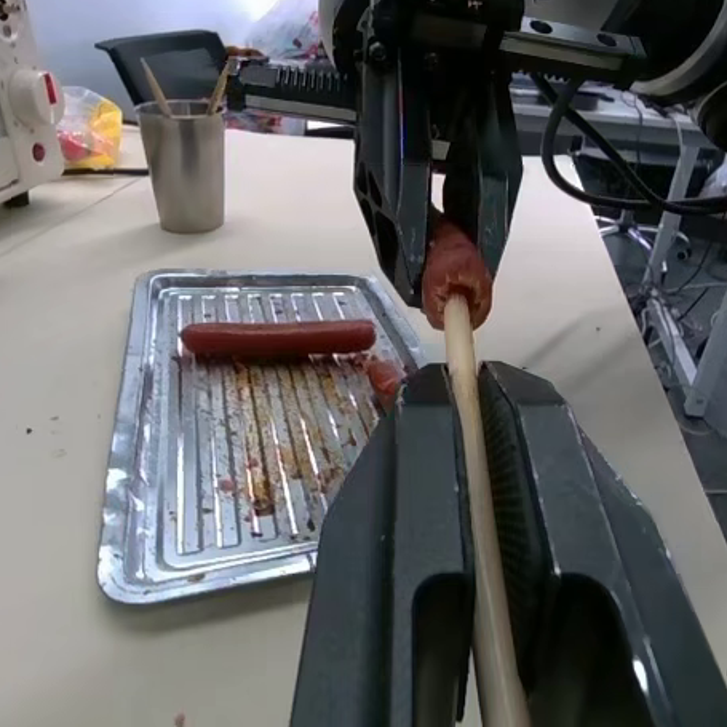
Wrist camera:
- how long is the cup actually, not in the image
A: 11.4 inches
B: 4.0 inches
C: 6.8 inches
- B
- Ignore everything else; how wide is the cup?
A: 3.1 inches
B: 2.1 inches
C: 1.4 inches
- B
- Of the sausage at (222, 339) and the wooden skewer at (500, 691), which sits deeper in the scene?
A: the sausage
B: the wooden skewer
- A
